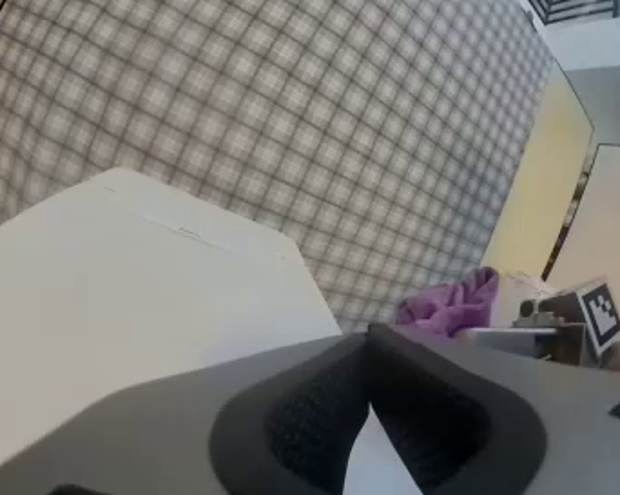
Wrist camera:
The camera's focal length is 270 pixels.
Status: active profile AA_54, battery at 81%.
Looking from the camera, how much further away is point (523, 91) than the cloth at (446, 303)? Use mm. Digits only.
636
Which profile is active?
AA_54
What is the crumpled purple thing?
It looks like a soft, fuzzy cloth or towel.
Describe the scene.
A wide-angle view shows dark gripper fingers at the bottom, with a large plain white surface on the left. Behind it is a broad grey and white checked surface. On the right are a crumpled purple cloth, a black-and-white square marker and a pale yellow panel.
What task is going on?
The task isn't clear, as the gripper doesn't seem to be holding or moving anything.
